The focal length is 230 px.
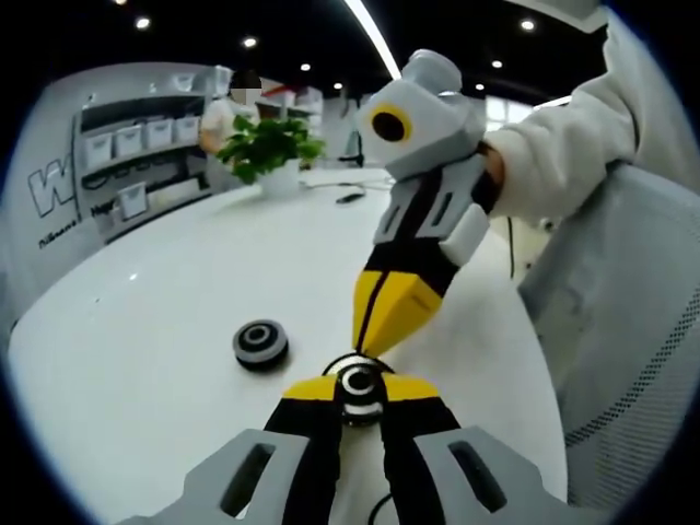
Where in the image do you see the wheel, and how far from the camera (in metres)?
(360, 381), 0.123 metres

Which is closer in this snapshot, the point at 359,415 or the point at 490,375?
the point at 359,415

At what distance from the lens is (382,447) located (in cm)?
10.0

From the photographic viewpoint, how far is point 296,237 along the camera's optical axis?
380 mm

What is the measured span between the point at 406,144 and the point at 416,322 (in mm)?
109

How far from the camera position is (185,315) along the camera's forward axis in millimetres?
198

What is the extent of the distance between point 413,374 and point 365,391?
0.047 meters

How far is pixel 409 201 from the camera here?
5.99 inches

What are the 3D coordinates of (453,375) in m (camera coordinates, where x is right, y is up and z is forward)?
(0.068, -0.076, 0.141)

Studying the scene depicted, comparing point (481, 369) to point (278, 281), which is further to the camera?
point (278, 281)

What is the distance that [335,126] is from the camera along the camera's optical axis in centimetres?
431.7

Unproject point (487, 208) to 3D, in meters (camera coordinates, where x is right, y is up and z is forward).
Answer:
(0.077, 0.036, 0.119)

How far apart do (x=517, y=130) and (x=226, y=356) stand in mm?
316

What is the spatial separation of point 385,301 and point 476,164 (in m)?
0.095

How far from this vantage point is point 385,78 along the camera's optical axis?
368.5 centimetres

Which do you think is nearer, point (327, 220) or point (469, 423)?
point (469, 423)

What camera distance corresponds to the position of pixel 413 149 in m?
0.133

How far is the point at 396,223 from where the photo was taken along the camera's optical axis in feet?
0.494
